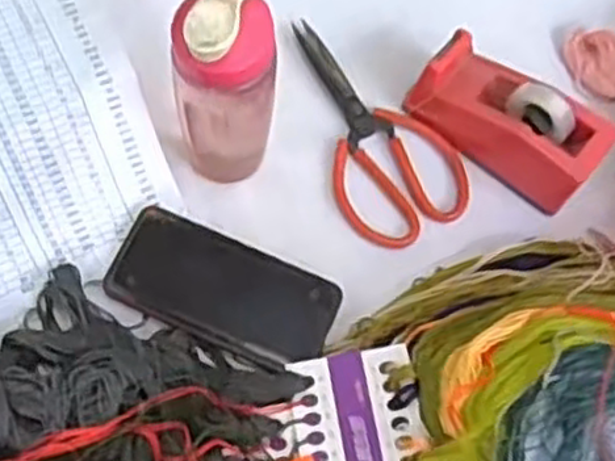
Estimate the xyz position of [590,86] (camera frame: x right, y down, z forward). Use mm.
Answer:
(235, -120, 755)

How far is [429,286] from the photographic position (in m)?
0.682

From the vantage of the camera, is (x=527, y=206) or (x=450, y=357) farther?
(x=527, y=206)

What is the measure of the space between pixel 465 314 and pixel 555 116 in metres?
0.166

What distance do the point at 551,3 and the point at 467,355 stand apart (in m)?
0.357

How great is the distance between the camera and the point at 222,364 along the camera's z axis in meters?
0.642

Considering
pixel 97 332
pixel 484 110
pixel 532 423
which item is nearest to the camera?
pixel 532 423

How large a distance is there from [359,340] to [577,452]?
0.548ft

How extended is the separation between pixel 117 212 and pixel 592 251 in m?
0.357

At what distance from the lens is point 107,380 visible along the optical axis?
1.975ft

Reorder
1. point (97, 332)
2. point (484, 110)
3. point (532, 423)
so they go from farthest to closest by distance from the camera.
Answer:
point (484, 110) → point (97, 332) → point (532, 423)

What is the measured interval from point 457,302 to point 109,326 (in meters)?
0.250

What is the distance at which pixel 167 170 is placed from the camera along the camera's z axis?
688 millimetres

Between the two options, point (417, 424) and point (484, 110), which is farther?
point (484, 110)

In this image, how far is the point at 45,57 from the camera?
640 millimetres

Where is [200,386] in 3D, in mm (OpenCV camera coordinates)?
(-75, 110, 620)

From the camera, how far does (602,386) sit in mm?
577

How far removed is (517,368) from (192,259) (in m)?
0.244

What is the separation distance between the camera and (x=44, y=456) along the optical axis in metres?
0.581

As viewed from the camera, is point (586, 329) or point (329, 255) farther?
point (329, 255)

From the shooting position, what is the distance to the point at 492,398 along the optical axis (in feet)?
1.891

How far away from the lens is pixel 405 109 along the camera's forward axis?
2.388ft

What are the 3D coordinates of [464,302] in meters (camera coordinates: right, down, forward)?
(0.112, 0.052, 0.641)
